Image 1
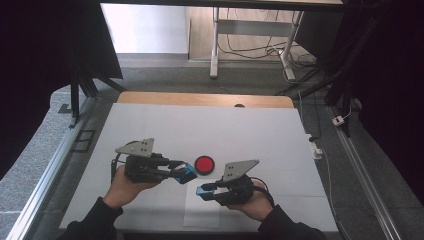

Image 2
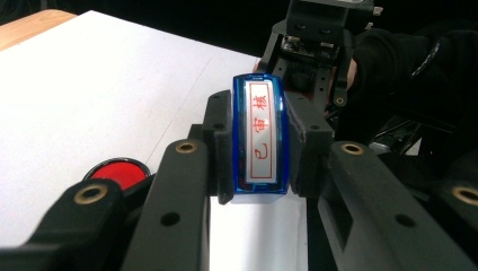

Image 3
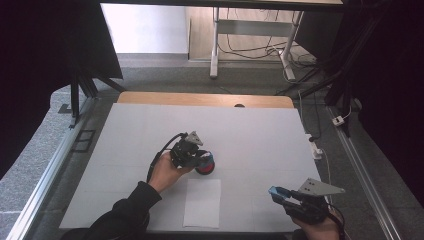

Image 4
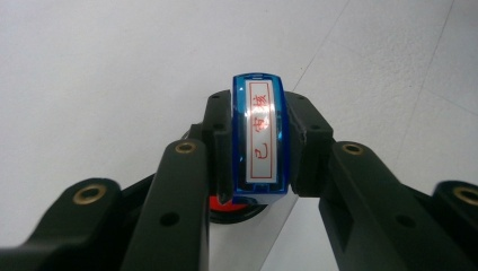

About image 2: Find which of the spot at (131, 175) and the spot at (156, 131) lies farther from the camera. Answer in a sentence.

When the spot at (131, 175) and the spot at (156, 131) are compared by camera distance, the farther is the spot at (156, 131).

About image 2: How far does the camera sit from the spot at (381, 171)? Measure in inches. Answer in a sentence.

The spot at (381, 171) lies at roughly 2.7 inches from the camera.

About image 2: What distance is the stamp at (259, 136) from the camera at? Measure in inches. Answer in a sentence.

The estimated depth of the stamp at (259, 136) from the camera is 3.9 inches.

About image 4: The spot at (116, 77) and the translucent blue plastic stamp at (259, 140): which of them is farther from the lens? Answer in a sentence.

When the spot at (116, 77) and the translucent blue plastic stamp at (259, 140) are compared by camera distance, the farther is the spot at (116, 77).

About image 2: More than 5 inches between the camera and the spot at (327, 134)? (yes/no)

No.

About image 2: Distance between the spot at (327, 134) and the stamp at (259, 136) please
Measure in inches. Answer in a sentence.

A string stretched from the spot at (327, 134) to the stamp at (259, 136) would measure 1.1 inches.

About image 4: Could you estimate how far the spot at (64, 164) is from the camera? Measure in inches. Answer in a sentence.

Seen from the camera, the spot at (64, 164) lies at a depth of 6.1 inches.

